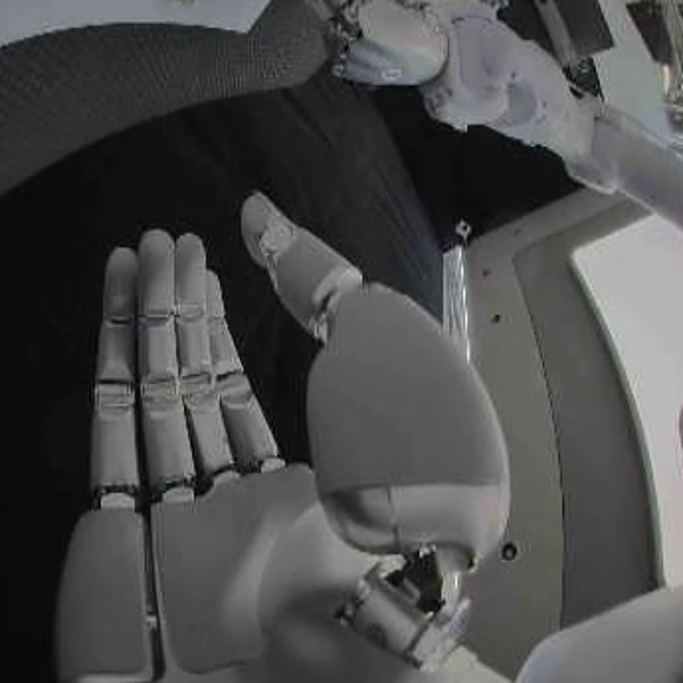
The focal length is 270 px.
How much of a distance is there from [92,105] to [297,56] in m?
0.452

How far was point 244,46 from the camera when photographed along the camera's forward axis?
26.6 cm

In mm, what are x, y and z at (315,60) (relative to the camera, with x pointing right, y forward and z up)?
(-37, 519, 567)

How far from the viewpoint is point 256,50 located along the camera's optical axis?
11.74 inches

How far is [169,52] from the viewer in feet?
0.548

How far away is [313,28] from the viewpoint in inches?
13.89

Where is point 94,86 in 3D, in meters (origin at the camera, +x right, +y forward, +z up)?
(-0.211, 0.118, 0.184)

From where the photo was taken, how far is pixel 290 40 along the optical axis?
34.3 centimetres

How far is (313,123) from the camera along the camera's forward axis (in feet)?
4.207

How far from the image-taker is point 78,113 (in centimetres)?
12.3

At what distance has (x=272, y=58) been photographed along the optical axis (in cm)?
35.9

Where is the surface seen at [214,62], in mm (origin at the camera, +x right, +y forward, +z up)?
(-156, 247, 303)

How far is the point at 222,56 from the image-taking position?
25.0 cm

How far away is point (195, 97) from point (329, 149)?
1242 millimetres
